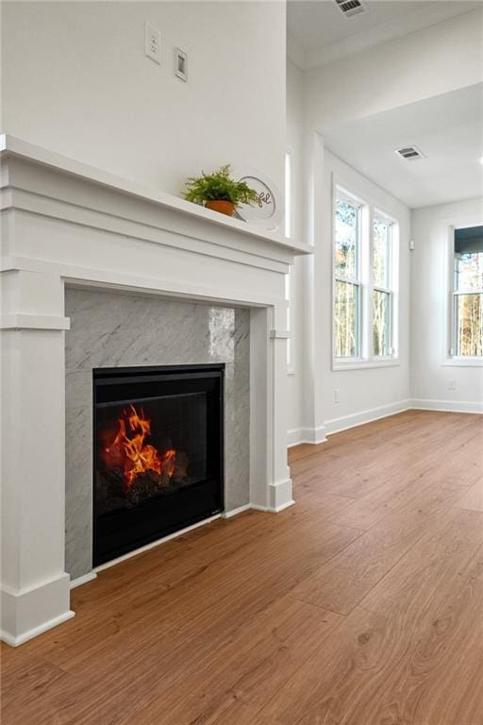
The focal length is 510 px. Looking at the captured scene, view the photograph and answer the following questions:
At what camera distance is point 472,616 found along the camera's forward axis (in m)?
1.50

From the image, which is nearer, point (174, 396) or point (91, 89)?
point (91, 89)

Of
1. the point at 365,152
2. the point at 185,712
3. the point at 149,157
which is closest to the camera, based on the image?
the point at 185,712

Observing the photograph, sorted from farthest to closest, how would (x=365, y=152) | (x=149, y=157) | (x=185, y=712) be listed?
(x=365, y=152) → (x=149, y=157) → (x=185, y=712)

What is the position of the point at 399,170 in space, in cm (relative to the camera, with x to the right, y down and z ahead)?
(162, -196, 525)

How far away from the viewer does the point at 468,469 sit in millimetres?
3326

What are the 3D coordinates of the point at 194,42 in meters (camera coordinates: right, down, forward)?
(-0.20, -1.37, 2.19)

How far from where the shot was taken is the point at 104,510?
73.2 inches

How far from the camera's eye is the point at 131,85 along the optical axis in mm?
1901

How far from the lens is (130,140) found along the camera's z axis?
1.90 meters

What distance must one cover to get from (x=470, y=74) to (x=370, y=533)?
3219 mm

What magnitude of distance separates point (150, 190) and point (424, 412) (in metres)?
5.58

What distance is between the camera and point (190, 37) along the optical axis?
7.10 ft

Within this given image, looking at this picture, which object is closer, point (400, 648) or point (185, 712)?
point (185, 712)

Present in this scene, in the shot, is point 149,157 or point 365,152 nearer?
point 149,157

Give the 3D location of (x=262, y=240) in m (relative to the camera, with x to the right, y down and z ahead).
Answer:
(0.10, -0.55, 2.32)

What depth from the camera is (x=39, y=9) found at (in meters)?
1.57

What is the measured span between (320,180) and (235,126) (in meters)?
2.09

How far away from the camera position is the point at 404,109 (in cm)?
391

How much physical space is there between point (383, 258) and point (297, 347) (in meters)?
2.56

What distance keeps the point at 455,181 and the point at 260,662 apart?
18.5ft

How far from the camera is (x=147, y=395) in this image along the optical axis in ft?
6.57

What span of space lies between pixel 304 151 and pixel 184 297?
9.48ft
